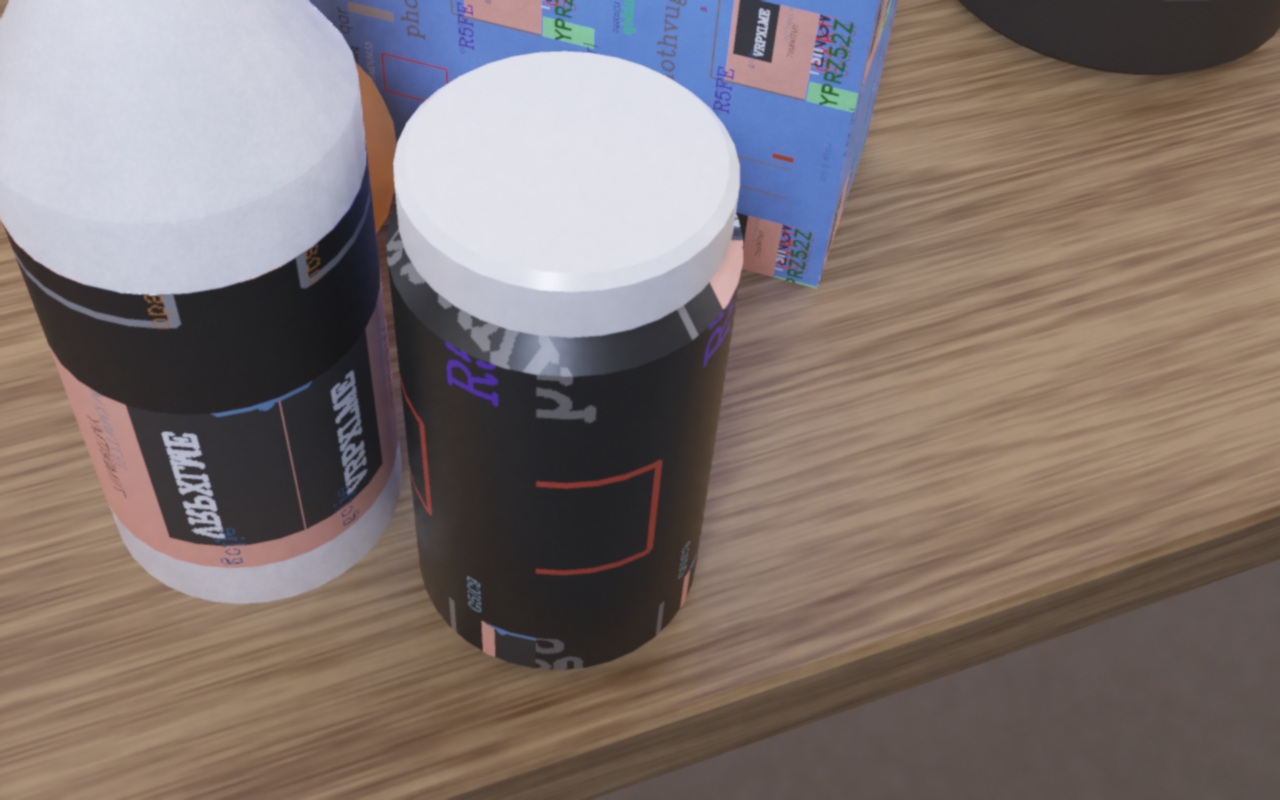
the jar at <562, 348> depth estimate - 25.5cm
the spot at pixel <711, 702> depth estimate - 33.8cm
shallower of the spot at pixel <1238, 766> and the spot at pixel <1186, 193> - the spot at pixel <1186, 193>
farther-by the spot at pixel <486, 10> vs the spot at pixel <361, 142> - 9.5cm
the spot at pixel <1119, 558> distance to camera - 36.7cm
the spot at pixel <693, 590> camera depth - 35.5cm
